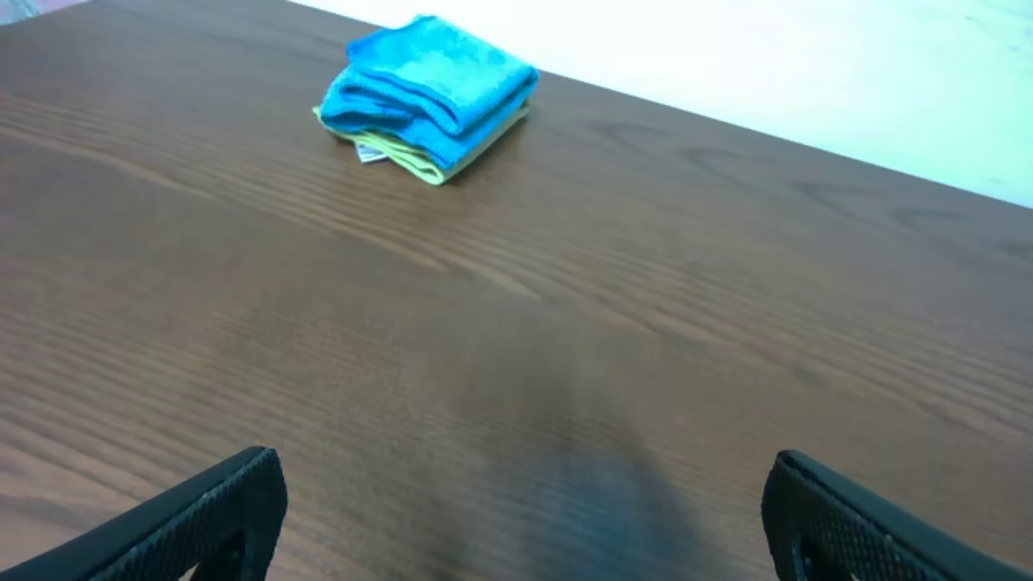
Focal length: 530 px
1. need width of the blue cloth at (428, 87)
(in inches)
4.4
